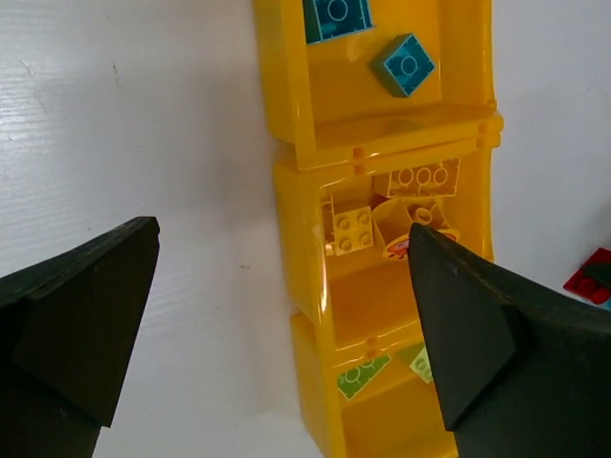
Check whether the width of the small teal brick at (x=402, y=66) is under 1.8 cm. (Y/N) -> N
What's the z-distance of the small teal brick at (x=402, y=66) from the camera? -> I'd estimate 317 mm.
